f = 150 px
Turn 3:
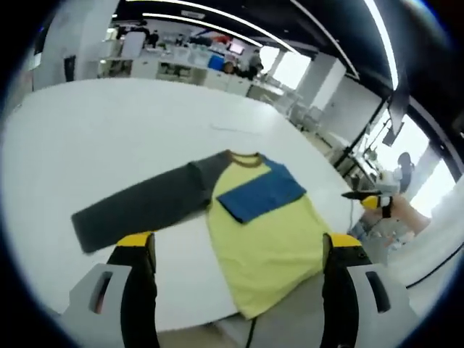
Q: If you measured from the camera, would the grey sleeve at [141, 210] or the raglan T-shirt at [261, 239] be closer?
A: grey sleeve
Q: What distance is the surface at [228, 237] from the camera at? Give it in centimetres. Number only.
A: 28.1
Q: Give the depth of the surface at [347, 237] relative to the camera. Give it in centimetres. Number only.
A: 8.5
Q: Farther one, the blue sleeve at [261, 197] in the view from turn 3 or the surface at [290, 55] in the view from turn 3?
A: surface at [290, 55] in the view from turn 3
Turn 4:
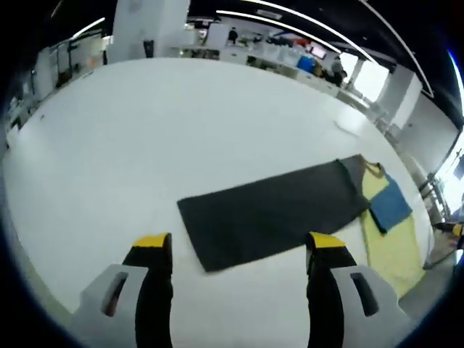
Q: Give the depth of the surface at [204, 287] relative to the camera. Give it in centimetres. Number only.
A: 11.0
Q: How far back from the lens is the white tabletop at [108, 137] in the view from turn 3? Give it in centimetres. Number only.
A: 32.0
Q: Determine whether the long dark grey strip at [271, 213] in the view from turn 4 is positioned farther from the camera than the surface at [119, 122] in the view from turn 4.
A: no
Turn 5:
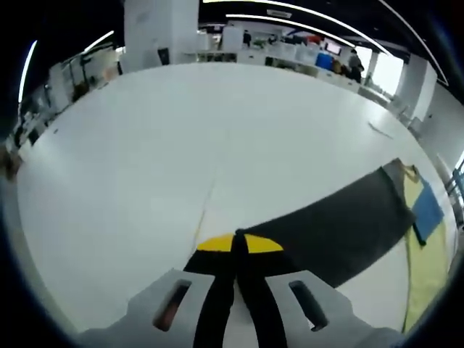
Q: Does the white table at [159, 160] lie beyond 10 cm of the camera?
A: yes
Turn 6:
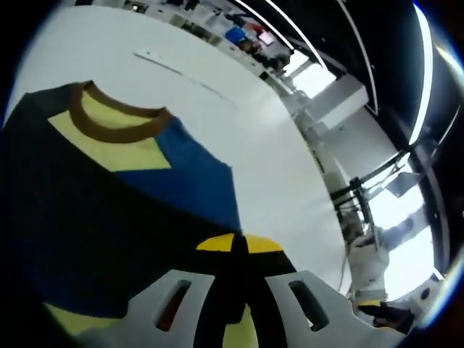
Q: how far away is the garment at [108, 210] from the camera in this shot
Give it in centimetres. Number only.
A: 8.3
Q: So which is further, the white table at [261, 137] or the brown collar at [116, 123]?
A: white table
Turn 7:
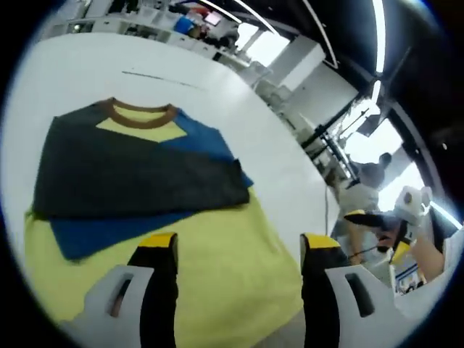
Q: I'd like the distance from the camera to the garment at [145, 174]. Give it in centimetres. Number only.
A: 16.2
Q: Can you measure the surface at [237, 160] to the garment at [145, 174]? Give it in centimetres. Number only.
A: 16.0
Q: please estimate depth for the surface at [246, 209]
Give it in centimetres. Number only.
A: 23.6
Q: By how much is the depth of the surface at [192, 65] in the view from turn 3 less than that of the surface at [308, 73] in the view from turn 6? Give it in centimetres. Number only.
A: 264.2
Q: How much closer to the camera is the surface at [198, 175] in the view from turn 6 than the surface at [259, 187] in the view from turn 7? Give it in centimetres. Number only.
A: 12.9
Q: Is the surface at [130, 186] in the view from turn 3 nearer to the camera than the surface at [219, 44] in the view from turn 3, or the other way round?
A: surface at [130, 186] in the view from turn 3
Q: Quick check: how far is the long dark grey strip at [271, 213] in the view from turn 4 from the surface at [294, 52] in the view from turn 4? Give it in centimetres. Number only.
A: 252.3
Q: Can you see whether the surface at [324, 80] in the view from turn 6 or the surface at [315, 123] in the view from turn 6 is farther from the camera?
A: surface at [324, 80] in the view from turn 6
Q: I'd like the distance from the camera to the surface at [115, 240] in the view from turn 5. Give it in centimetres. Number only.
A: 11.2
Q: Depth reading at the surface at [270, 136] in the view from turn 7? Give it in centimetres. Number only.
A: 50.6
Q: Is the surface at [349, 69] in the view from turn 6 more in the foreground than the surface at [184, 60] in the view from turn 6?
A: no
